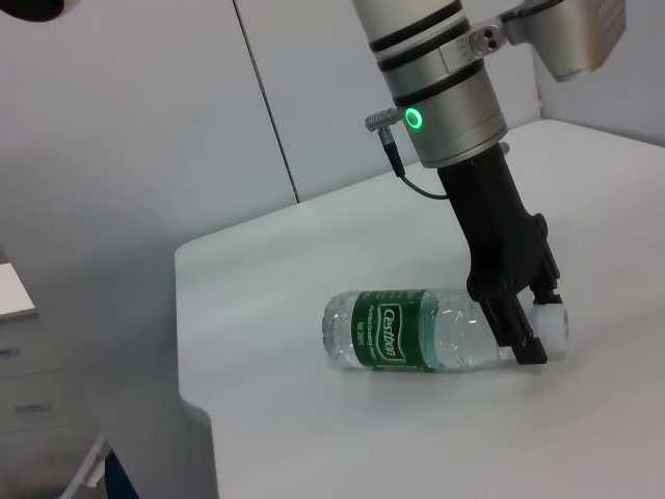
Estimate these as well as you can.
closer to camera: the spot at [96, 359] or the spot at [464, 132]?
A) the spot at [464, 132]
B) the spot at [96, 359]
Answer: A)
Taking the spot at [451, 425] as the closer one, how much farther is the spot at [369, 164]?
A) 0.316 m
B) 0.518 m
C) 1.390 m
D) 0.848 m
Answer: B)
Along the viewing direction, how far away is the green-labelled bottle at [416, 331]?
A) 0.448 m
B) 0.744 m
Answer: A)
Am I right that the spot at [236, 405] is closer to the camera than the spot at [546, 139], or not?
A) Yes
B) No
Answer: A)
